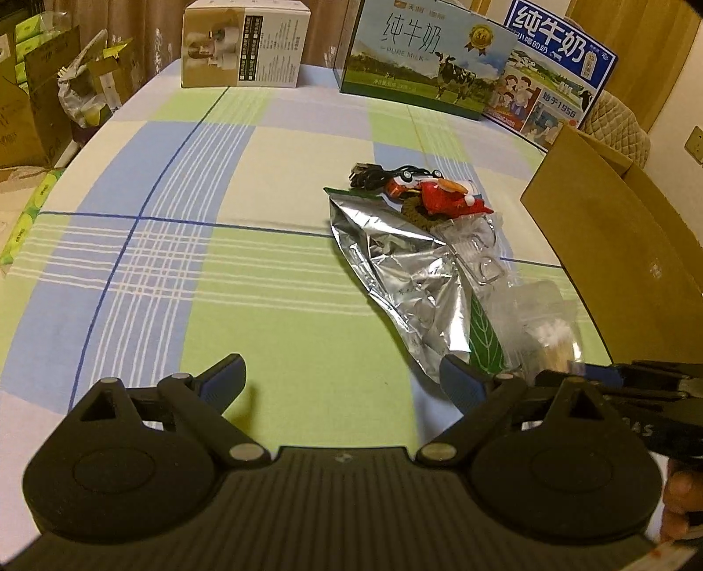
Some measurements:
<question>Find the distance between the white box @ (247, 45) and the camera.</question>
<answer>0.361m</answer>
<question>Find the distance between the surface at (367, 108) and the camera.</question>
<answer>0.442m</answer>
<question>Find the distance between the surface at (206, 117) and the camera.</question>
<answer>0.345m</answer>
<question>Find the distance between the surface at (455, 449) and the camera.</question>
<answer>0.061m</answer>
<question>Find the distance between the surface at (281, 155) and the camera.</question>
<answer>0.324m</answer>
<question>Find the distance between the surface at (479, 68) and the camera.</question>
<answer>0.435m</answer>
